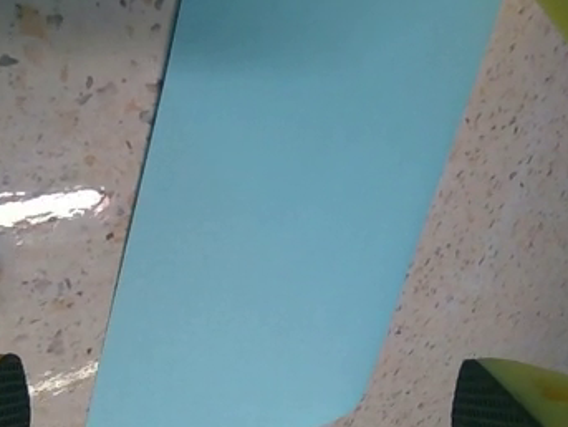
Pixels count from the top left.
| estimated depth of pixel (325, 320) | 0.18 m. |
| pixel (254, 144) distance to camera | 0.13 m. |
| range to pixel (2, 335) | 0.11 m. |
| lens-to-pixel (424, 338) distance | 0.24 m. |
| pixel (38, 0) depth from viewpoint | 0.08 m. |
